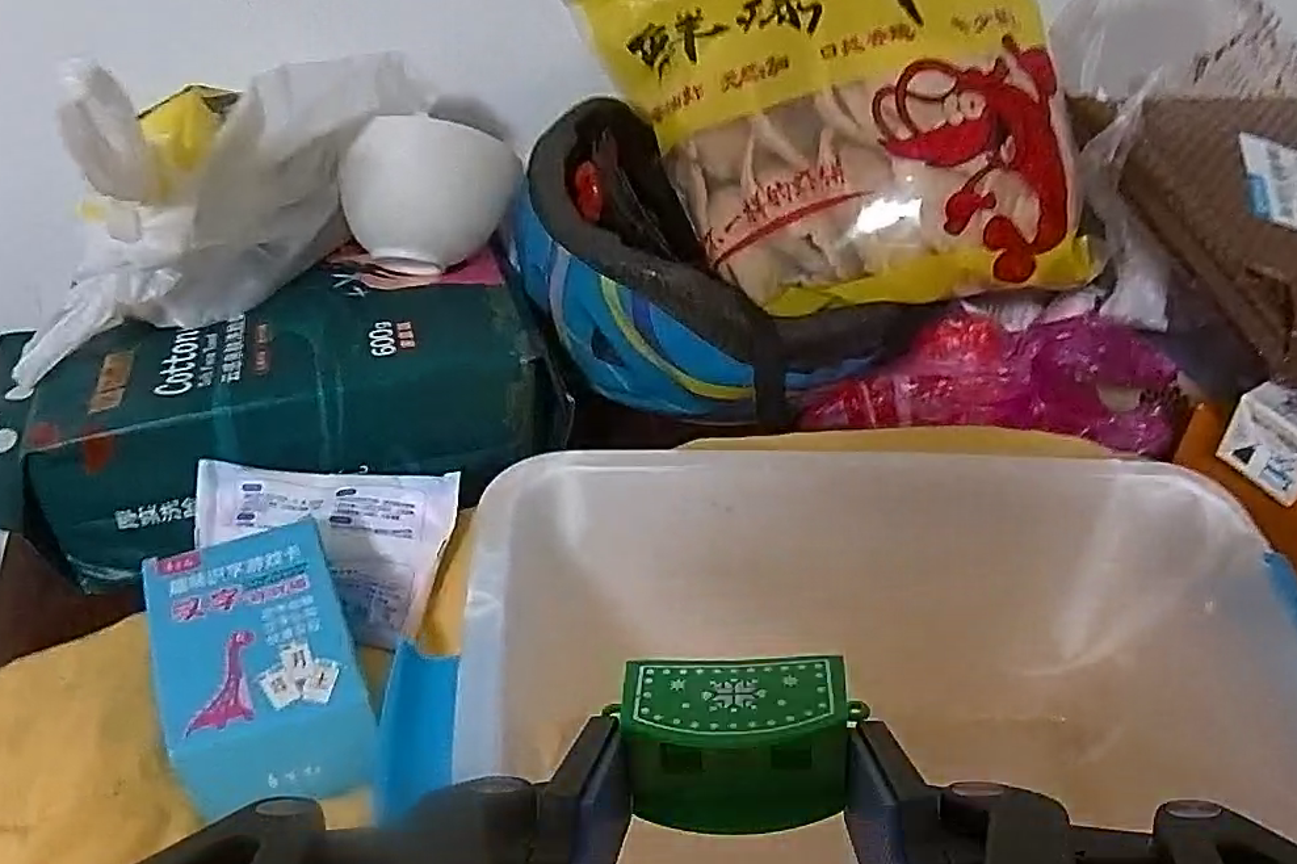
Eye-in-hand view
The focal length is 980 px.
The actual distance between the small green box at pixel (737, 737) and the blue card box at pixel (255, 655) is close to 26 cm.
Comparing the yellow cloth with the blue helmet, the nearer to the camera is the yellow cloth.
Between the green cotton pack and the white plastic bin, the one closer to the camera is the white plastic bin.
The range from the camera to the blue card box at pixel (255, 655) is 33 cm.
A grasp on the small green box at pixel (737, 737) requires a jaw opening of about 3 cm.
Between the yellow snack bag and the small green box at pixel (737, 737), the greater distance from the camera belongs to the yellow snack bag.
